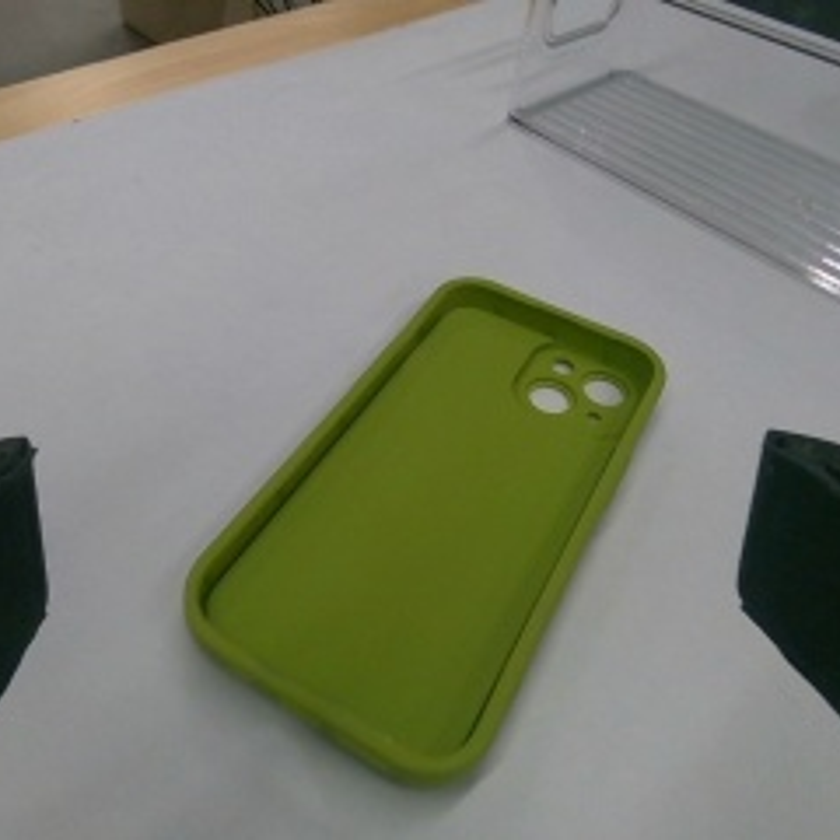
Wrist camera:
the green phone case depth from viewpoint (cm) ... 20.5
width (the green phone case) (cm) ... 7.7
